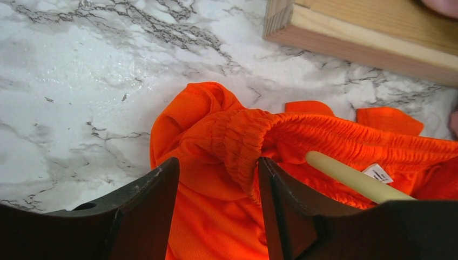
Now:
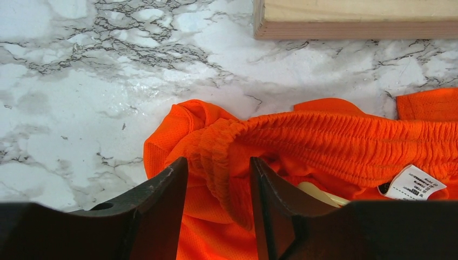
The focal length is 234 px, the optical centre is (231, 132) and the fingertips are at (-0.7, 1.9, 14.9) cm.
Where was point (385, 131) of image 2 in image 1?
[369, 137]
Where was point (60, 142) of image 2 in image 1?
[42, 104]
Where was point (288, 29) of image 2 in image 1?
[299, 36]
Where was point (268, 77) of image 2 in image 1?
[269, 74]
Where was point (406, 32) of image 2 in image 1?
[373, 59]
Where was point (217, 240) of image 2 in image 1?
[217, 216]
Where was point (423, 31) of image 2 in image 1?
[382, 62]
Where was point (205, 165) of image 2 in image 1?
[230, 145]
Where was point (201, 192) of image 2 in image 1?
[211, 169]
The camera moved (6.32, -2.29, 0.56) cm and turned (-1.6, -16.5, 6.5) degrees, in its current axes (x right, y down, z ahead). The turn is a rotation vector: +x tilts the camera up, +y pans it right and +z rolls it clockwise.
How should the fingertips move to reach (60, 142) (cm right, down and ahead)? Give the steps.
Same point in image 1: (42, 104)
Lens distortion: small
With the camera's turn undone = (42, 104) rotated by (1.6, 16.5, -6.5) degrees = (132, 117)
Disparity in x = 132 - 60 = 72 px
Pixels from centre = 132 - 231 = -99 px
Depth = (focal length · move right - pixels from centre · move ahead) / disparity = (234 · 6.32 - (-99) · 0.56) / 72 = (1478.88 - (-55.44)) / 72 = 1534.32 / 72 = 21.3 cm
Right of the camera ≈ -15.7 cm
Down from the camera ≈ 0.9 cm
From the fingertips = (right, down, depth) - fingertips = (-15.7, 0.9, 21.3) - (-0.7, 1.9, 14.9) = (-15.0, -1.0, 6.4) cm
Between the fingers? no
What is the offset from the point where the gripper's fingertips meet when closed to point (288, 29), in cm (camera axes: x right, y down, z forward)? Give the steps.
Same point in image 1: (299, 36)
Lens distortion: small
With the camera's turn undone = (299, 36) rotated by (1.6, 16.5, -6.5) degrees = (368, 2)
Disparity in x = 368 - 288 = 80 px
Pixels from centre = 368 - 231 = 137 px
Depth = (focal length · move right - pixels from centre · move ahead) / disparity = (234 · 6.32 - 137 · 0.56) / 80 = (1478.88 - 76.72) / 80 = 1402.16 / 80 = 17.5 cm
Right of the camera = (x - centre x) · depth / focal length = (288 - 231) · 17.5 / 234 = 4.3 cm
Down from the camera = (y - centre y) · depth / focal length = (29 - 132) · 17.5 / 234 = -7.7 cm
From the fingertips = (right, down, depth) - fingertips = (4.3, -7.7, 17.5) - (-0.7, 1.9, 14.9) = (5.0, -9.6, 2.6) cm
Between the fingers? no
